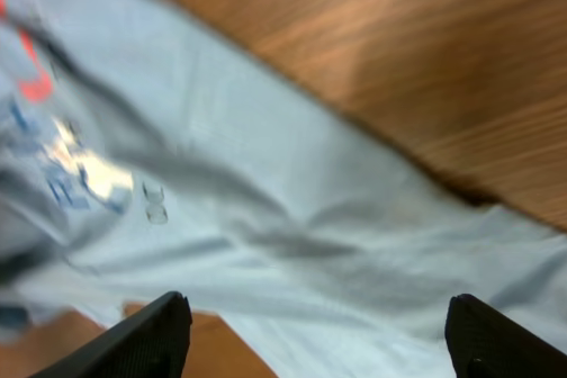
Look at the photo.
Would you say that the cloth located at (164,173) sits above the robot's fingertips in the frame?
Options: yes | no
yes
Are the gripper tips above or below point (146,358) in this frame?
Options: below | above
above
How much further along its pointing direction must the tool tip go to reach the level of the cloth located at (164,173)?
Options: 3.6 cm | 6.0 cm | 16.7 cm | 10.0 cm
16.7 cm
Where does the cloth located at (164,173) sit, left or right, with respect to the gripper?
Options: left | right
left
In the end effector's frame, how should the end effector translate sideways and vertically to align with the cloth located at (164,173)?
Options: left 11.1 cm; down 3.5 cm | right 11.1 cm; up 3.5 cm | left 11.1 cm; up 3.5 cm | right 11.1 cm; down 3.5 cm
left 11.1 cm; down 3.5 cm
